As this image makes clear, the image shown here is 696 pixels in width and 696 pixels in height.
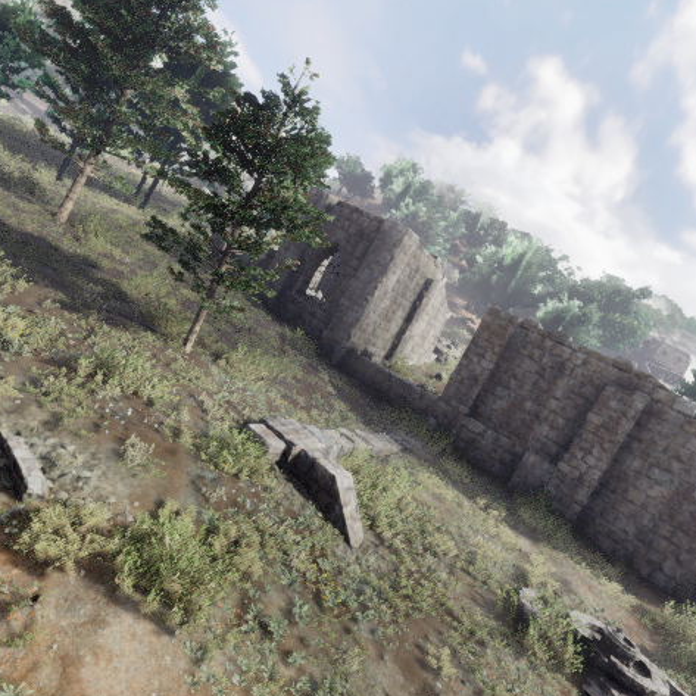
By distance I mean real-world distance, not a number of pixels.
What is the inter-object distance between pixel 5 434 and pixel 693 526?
18096 millimetres

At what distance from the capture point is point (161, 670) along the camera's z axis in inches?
204

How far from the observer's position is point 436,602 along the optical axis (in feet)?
30.7

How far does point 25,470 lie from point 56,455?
0.82 meters

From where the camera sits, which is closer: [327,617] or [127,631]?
[127,631]

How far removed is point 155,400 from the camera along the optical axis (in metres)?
9.74

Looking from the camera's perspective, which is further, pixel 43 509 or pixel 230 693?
pixel 43 509

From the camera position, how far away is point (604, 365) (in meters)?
16.7

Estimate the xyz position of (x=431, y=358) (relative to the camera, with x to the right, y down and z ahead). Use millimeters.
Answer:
(5620, 742, 31750)

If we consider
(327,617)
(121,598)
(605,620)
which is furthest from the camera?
(605,620)

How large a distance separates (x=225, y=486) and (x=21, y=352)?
4.90 m

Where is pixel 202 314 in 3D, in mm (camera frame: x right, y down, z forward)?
(-4038, -917, 12996)

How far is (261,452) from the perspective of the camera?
946cm

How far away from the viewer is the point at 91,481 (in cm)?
691

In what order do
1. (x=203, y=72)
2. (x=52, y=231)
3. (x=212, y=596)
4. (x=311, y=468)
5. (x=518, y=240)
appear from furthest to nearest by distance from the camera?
(x=518, y=240), (x=203, y=72), (x=52, y=231), (x=311, y=468), (x=212, y=596)

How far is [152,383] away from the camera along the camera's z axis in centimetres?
1009

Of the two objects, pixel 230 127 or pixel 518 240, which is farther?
pixel 518 240

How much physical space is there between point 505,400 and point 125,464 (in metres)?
14.4

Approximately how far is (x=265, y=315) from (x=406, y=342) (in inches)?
342

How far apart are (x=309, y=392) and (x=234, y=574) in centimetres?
942

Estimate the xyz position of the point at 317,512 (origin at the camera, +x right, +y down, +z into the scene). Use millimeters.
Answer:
(-644, 3415, 9618)

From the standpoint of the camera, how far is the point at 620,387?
16357mm

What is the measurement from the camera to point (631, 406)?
620 inches
